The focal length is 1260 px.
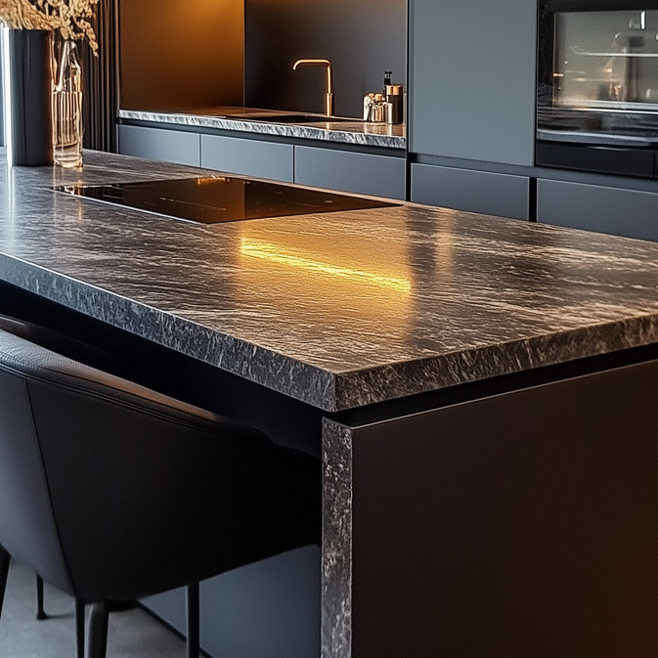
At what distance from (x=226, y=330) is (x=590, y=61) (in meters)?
2.75

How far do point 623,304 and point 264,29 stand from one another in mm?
5175

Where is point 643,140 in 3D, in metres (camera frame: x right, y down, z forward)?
(0.95, -0.57, 3.74)

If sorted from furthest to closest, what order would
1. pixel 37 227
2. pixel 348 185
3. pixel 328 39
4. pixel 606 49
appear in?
1. pixel 328 39
2. pixel 348 185
3. pixel 606 49
4. pixel 37 227

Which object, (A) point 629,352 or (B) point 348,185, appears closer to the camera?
(A) point 629,352

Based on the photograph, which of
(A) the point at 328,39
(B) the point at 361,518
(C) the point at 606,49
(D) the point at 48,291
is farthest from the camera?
(A) the point at 328,39

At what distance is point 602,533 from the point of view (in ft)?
4.97

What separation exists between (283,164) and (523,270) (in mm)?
3535

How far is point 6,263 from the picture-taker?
2.01m

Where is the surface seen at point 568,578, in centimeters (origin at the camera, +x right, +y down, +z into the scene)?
(28, 29, 149)

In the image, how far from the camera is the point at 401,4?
18.2 ft

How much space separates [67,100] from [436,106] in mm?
1454

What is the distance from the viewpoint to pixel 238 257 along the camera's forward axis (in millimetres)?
2007

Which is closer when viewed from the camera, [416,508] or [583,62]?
[416,508]

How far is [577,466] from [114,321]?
0.64 meters

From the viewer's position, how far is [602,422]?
1.49m

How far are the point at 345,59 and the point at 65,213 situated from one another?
11.8 ft

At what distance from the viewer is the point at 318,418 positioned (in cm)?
200

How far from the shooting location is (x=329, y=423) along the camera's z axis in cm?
132

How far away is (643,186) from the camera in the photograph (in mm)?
3761

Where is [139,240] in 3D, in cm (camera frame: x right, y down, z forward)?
(-33, -15, 220)

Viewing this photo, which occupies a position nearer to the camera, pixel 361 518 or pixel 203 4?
pixel 361 518

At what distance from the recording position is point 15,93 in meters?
3.49
